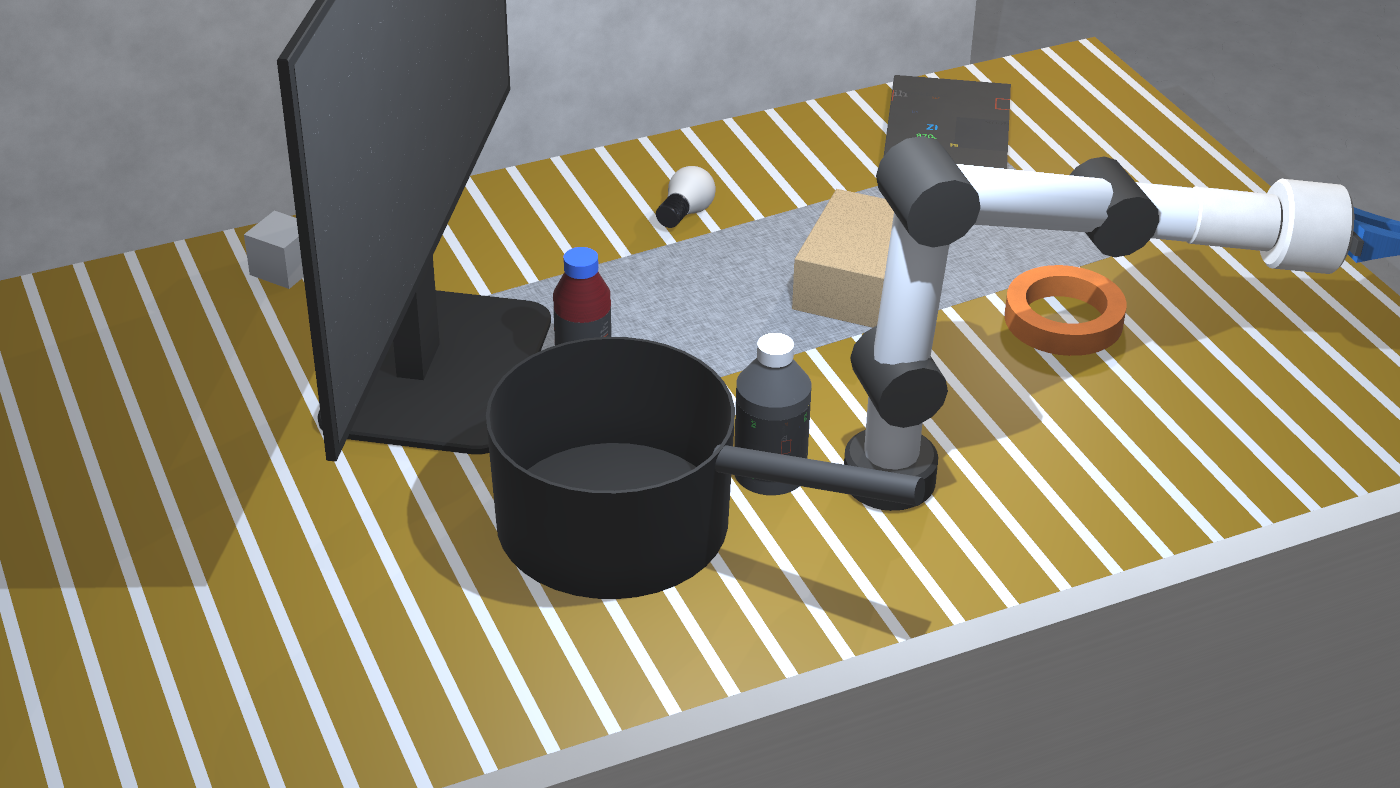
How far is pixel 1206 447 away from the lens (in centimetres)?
189.7

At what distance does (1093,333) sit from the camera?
78.19 inches

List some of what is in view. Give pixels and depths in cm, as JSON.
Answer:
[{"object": "bottle", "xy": [773, 408], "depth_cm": 178.1}, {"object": "pot", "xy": [626, 443], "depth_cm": 188.5}]

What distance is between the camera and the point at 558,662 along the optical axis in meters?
1.683

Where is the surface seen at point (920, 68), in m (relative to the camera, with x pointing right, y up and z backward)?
(0.279, 0.412, -2.752)

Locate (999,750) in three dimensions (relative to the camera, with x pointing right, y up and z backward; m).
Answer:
(0.167, -0.199, -1.214)

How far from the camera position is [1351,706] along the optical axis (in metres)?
1.343

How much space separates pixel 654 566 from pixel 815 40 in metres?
1.106

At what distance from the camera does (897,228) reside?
1683 mm

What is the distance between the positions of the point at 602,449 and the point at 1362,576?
2.548ft

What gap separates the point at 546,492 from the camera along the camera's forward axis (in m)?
1.681

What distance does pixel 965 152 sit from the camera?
2.244m

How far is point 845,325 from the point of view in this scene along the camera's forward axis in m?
2.030

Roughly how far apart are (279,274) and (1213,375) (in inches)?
34.49

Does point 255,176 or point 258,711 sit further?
point 255,176

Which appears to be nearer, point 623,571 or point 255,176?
point 623,571

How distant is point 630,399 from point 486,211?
1.310 feet
